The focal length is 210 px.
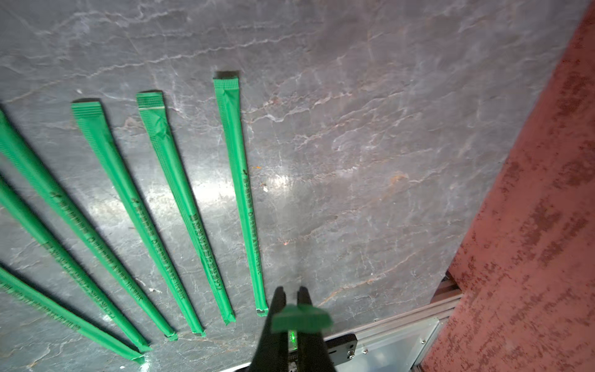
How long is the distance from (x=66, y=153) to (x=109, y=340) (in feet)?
0.606

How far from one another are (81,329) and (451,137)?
37.9 centimetres

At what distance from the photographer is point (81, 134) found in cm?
12.3

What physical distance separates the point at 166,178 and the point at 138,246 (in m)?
0.067

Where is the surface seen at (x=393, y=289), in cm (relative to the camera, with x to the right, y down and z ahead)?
(14.9, 14.8, 31.2)

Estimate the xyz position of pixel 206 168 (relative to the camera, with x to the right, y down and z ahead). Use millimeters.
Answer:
(-63, -9, 153)

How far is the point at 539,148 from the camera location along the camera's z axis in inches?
10.30

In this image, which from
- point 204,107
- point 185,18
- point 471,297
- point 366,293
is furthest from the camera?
point 471,297

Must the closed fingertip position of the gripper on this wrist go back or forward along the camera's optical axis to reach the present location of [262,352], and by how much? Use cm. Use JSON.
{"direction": "back", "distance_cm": 3.2}

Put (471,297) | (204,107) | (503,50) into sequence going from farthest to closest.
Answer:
(471,297), (503,50), (204,107)

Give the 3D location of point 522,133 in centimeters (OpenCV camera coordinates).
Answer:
(30.4, -6.1, 27.6)

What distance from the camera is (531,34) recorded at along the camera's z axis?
0.169 m

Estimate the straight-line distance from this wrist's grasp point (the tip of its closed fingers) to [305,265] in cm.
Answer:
14.4

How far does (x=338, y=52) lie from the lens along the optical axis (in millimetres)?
138

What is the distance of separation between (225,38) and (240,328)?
283 millimetres

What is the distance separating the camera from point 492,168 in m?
0.237

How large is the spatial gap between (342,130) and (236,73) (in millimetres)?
86

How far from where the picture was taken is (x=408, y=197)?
0.223 metres

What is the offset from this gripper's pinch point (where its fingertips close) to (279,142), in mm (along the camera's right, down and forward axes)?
(-11, -79, 62)

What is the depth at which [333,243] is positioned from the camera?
8.96 inches

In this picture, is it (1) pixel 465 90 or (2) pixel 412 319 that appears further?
(2) pixel 412 319

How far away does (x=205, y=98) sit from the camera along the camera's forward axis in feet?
0.429

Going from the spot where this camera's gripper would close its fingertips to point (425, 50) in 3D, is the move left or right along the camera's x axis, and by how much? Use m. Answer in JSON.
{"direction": "right", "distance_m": 0.095}

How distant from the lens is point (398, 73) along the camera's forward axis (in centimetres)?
15.6

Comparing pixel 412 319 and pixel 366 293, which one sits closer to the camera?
pixel 366 293

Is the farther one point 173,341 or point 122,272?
point 173,341

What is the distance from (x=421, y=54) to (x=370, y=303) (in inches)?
12.06
